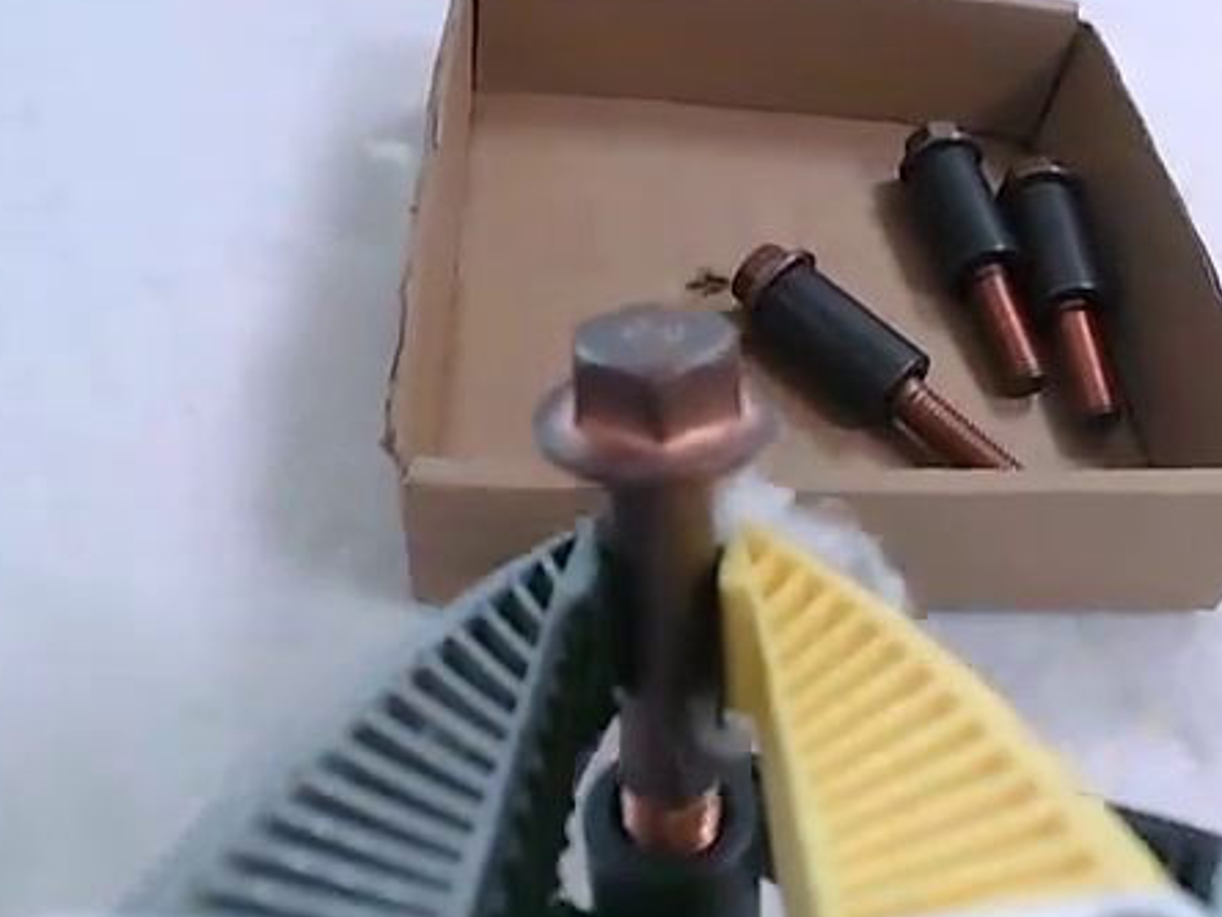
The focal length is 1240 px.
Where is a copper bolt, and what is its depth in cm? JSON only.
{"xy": [1077, 326], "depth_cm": 29.1}
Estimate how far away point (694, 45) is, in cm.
32.6
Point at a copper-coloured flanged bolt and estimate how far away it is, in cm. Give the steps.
Location: (802, 318)
Edge pixels: (839, 411), (903, 336)
Span in pixels = sqrt((903 - 839)**2 + (411 - 336)**2) = 99 px
Actual span ~ 2.2 cm
Distance = focal length * actual span / span in pixels = 1240 * 2.2 / 99 = 27.6 cm
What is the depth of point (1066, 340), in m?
0.290
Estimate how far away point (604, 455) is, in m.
0.110
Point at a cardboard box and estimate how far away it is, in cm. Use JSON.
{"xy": [648, 117], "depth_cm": 33.7}
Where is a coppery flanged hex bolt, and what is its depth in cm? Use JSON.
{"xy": [656, 419], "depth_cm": 10.8}
